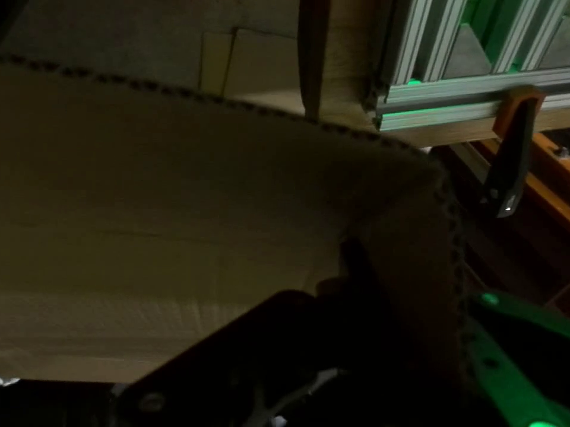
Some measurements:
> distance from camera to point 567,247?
96.4 cm
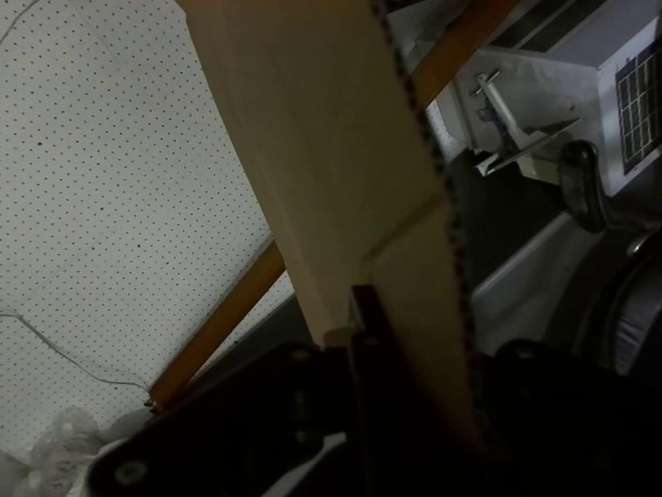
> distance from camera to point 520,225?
149.4 cm
